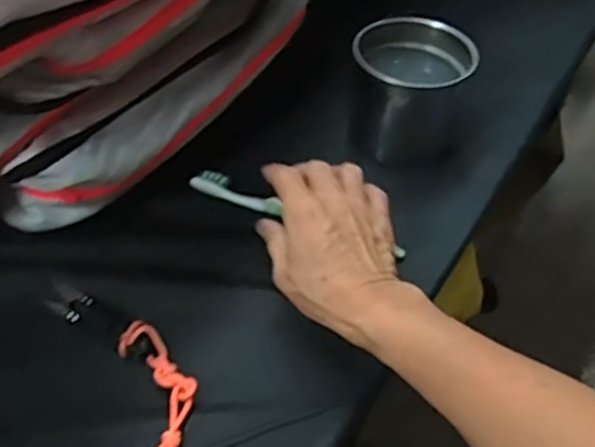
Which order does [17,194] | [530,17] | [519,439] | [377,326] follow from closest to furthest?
1. [519,439]
2. [377,326]
3. [17,194]
4. [530,17]

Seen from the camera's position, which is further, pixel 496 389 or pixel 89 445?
pixel 89 445

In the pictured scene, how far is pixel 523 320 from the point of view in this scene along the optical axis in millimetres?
1517

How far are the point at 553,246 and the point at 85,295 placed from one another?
125.5 centimetres

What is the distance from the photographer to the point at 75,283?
49.0cm

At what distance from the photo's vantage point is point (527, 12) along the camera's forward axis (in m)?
1.02

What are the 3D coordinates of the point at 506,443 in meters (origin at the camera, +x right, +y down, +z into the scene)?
(0.114, 0.120, 0.360)

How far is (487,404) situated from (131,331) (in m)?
0.24

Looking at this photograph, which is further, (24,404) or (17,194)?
(17,194)

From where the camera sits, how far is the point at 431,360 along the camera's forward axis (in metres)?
0.38

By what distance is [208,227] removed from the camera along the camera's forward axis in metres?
0.56

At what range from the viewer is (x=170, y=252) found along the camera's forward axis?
1.728 feet

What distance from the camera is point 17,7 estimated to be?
36.9cm

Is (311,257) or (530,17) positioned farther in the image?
(530,17)

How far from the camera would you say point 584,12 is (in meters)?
1.03

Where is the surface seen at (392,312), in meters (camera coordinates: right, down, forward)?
(0.057, 0.053, 0.397)

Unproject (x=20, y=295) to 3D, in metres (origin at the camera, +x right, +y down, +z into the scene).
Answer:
(-0.196, 0.051, 0.473)

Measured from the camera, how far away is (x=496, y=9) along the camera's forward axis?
102.3 centimetres

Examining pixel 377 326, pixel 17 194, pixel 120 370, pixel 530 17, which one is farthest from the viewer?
pixel 530 17

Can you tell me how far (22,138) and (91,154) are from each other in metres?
0.05

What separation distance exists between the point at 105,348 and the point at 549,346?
1.28 m

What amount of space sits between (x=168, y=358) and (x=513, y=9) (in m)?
0.83
